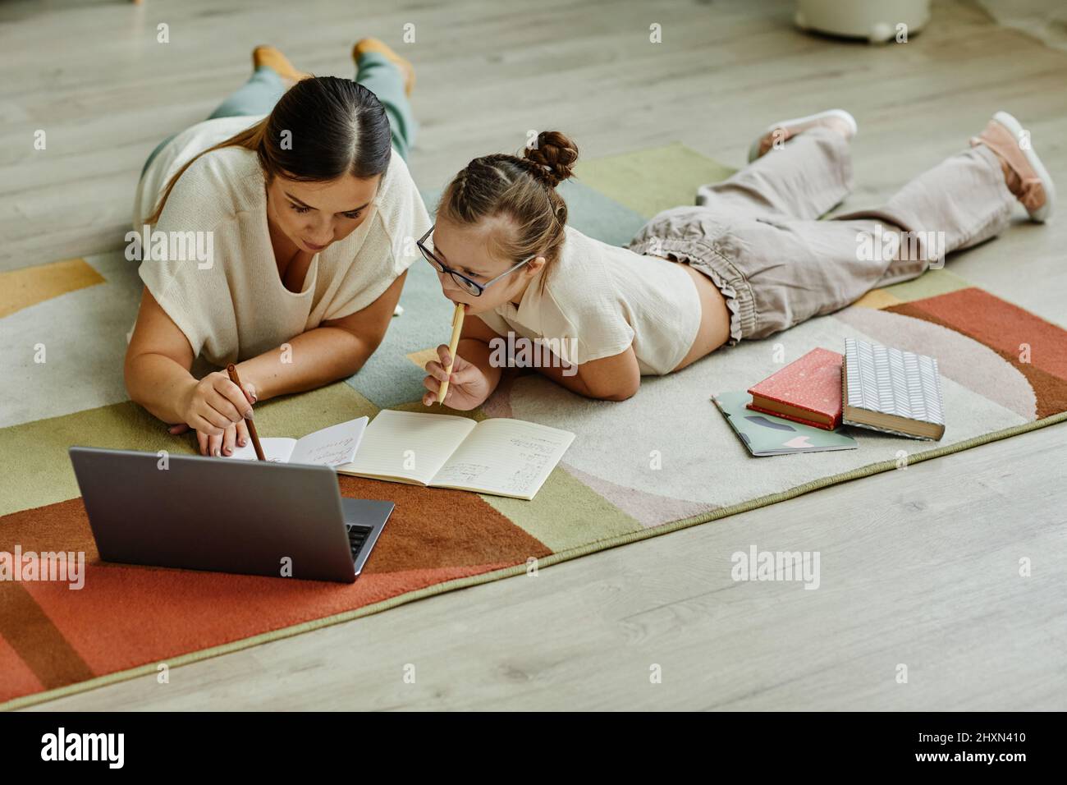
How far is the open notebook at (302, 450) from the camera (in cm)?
180.8
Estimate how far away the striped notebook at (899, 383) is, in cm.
191.8
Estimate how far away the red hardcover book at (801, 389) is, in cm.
193.9
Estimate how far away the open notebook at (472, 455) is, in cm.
182.3
